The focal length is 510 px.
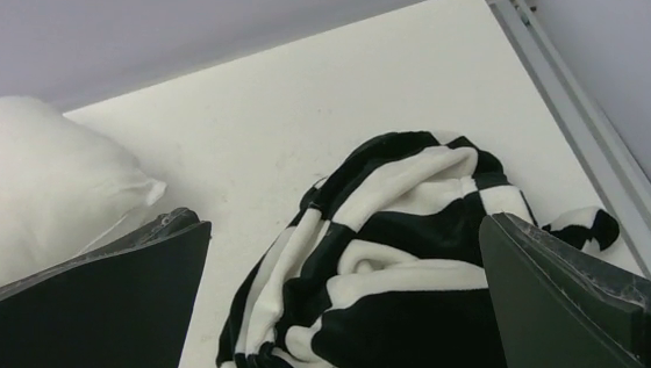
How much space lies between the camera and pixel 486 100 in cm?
62.1

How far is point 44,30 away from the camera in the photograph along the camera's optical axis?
76.7 cm

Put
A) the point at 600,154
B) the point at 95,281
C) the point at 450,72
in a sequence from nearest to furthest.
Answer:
the point at 95,281
the point at 600,154
the point at 450,72

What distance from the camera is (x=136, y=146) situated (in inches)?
29.85

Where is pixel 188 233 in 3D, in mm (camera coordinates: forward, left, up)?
(135, 35, -13)

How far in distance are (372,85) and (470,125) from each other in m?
0.158

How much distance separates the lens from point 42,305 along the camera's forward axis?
0.078 m

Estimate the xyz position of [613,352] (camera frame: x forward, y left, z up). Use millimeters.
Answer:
(75, -43, -25)

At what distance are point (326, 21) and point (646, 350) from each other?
80.2 cm

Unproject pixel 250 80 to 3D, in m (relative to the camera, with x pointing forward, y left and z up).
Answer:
(0.774, 0.114, 0.159)

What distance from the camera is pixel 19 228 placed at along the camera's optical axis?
519 mm

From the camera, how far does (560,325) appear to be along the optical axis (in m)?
0.093

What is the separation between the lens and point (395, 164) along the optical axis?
0.488m

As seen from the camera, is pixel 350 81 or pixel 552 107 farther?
pixel 350 81

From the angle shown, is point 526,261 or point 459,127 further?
point 459,127

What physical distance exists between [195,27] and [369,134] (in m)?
0.355

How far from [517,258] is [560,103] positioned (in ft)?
1.823

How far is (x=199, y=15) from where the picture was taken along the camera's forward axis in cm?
77.9

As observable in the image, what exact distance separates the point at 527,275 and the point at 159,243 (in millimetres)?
81

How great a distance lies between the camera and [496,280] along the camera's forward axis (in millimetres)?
132

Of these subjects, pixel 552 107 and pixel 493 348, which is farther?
pixel 552 107

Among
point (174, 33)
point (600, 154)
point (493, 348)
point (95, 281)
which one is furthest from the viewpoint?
point (174, 33)

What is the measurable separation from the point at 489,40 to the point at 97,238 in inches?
21.82
